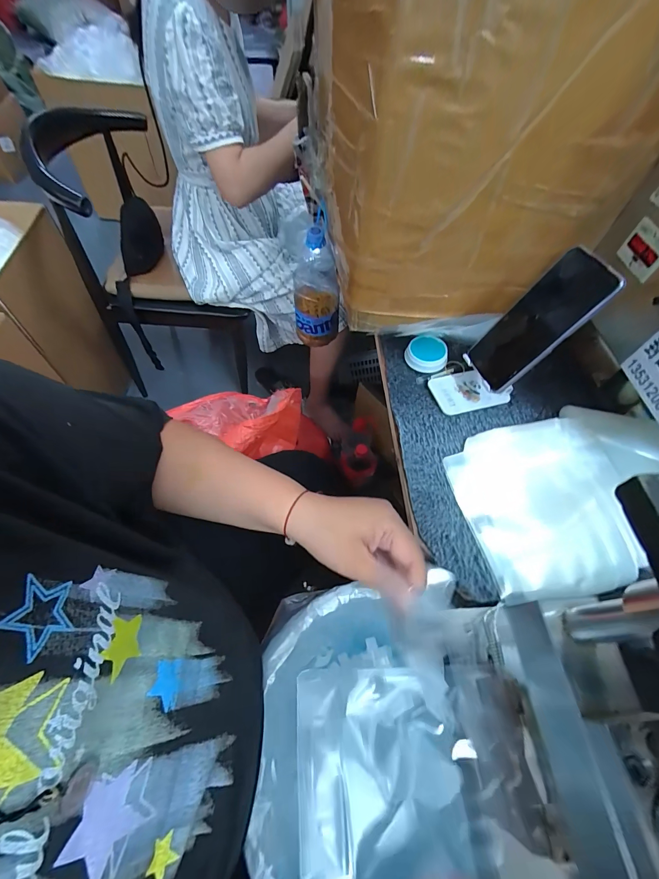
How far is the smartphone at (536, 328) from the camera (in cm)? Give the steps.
Edges: (482, 378), (603, 262)
Actual size across the line of sight: about 19.5 cm
Apparent size = sqrt((603 - 482)^2 + (378 - 262)^2) = 168 px
Focal length: about 340 px
Distance from the camera = focal length * actual size / apparent size = 340 * 19.5 / 168 = 39.5 cm
